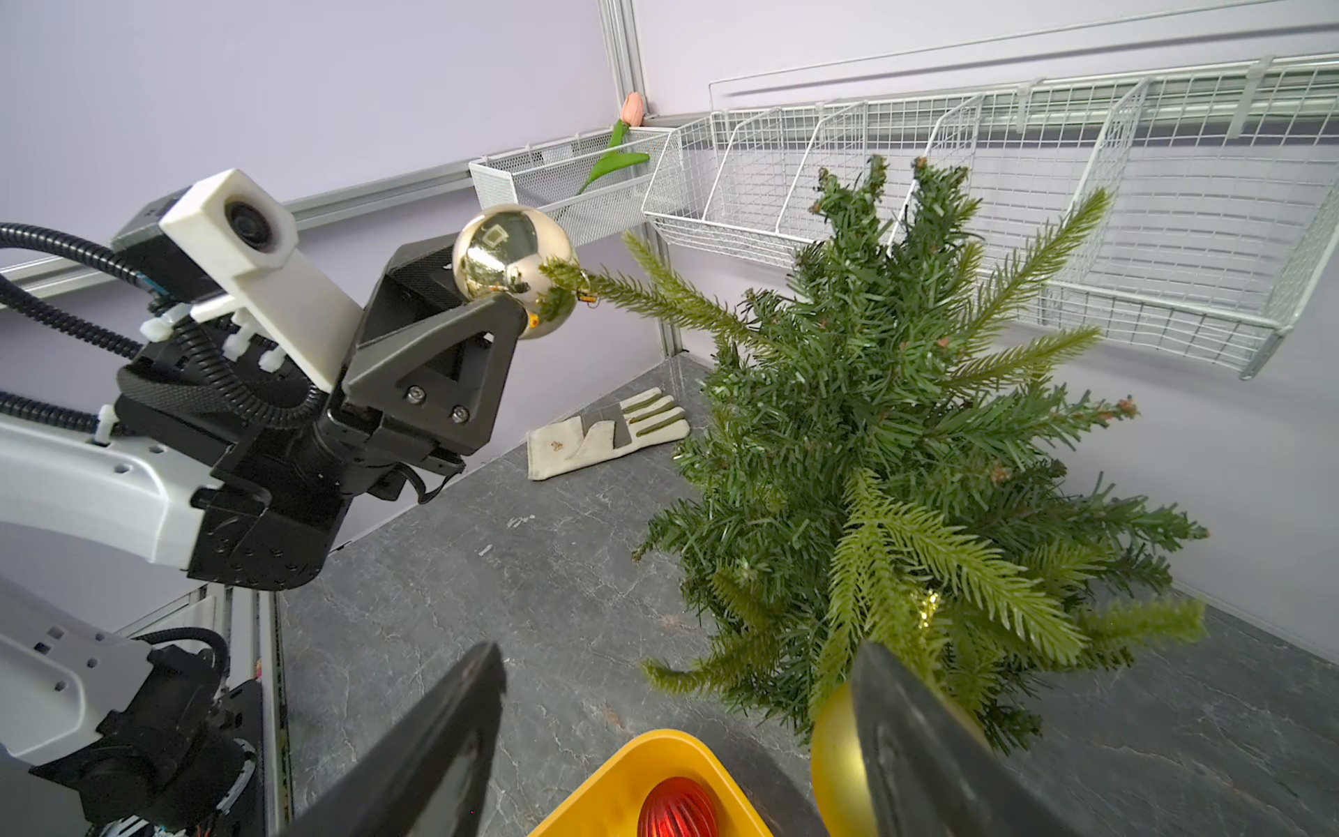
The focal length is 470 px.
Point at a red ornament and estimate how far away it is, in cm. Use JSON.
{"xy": [676, 809], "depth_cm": 32.2}
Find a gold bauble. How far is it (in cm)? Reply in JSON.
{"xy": [513, 236], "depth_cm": 19.6}
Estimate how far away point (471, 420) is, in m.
0.20
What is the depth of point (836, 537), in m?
0.24
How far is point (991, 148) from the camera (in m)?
0.42
